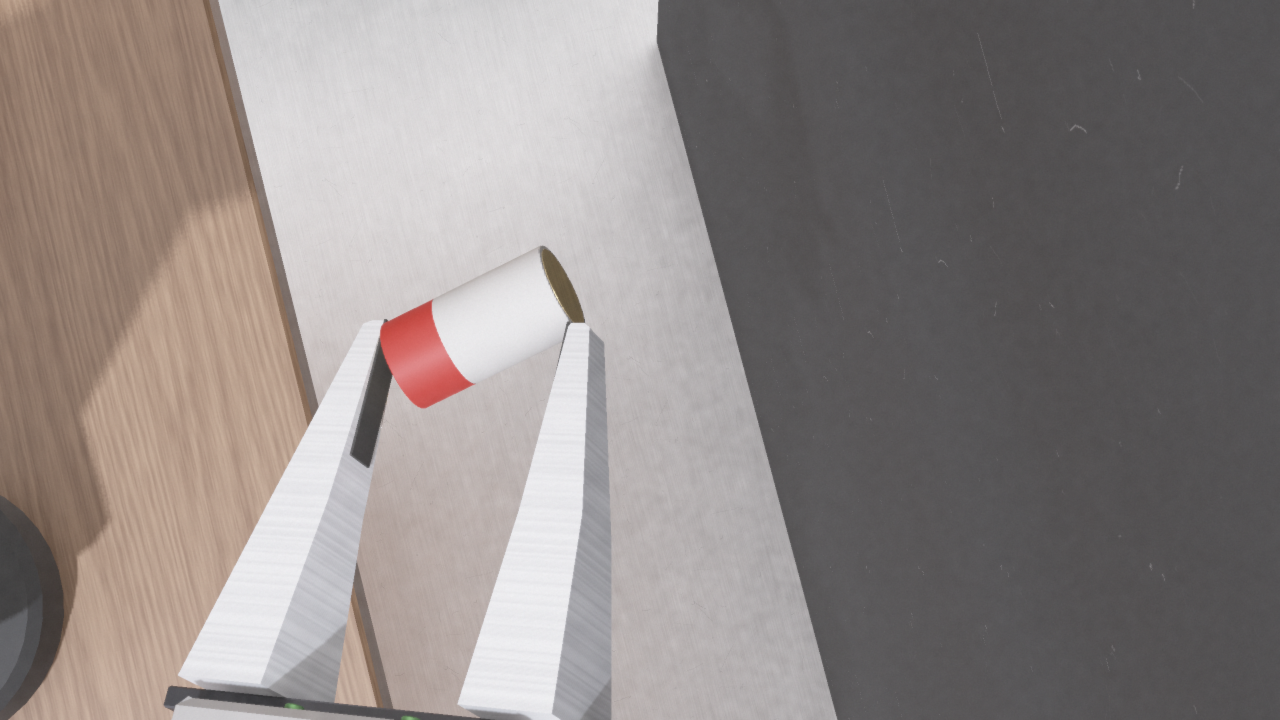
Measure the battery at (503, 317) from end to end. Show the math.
True size: about 5.4 cm
Edges: (392, 373), (571, 283)
Apparent size = sqrt((571 - 392)^2 + (373 - 283)^2) = 200 px
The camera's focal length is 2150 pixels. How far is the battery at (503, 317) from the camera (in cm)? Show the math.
Distance from the camera = focal length * true size / apparent size = 2150 * 5.4 / 200 = 58.0 cm
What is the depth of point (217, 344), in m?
0.764
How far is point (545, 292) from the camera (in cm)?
56.8
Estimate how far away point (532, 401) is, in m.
1.711
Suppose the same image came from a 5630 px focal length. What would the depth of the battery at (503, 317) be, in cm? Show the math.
Distance from the camera = focal length * true size / apparent size = 5630 * 5.4 / 200 = 152.0 cm
